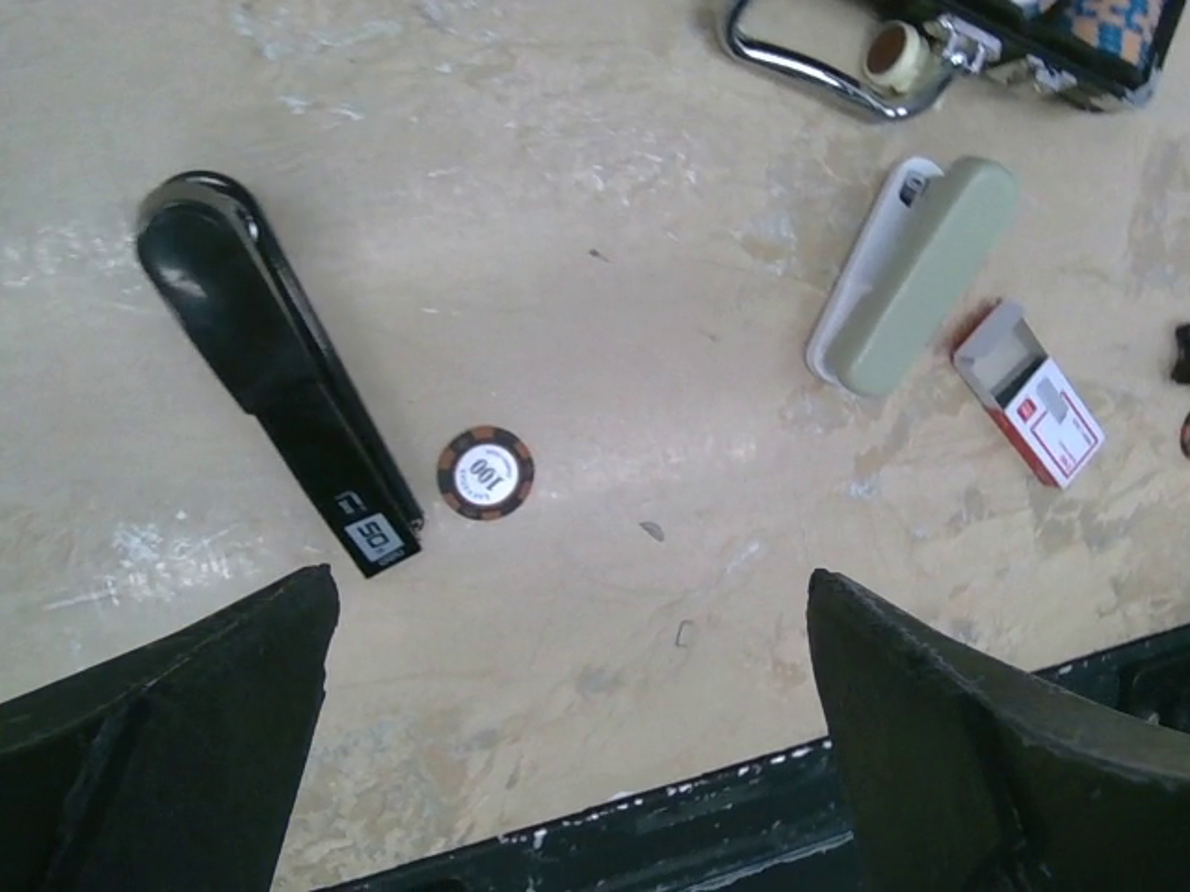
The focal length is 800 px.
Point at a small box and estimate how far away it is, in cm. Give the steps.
Pixel: (1004, 363)
Edges: (995, 419), (1062, 375)
Span in the image = √((1062 − 995)² + (419 − 375)²) = 80 px
Real span ≈ 4.2 cm
Depth = focal length × real span ÷ span in the image = 800 × 4.2 ÷ 80 = 42.0 cm
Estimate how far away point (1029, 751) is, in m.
0.07
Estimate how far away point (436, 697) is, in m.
0.35
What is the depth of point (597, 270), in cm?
32.6
